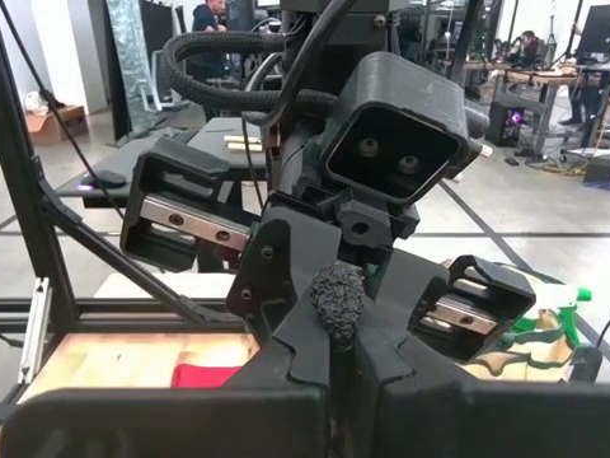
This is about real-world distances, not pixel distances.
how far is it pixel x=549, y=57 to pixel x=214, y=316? 18.2 ft
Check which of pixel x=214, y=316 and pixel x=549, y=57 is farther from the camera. pixel x=549, y=57
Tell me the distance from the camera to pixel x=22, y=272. 7.8 ft
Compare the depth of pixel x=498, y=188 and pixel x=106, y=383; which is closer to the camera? pixel x=106, y=383
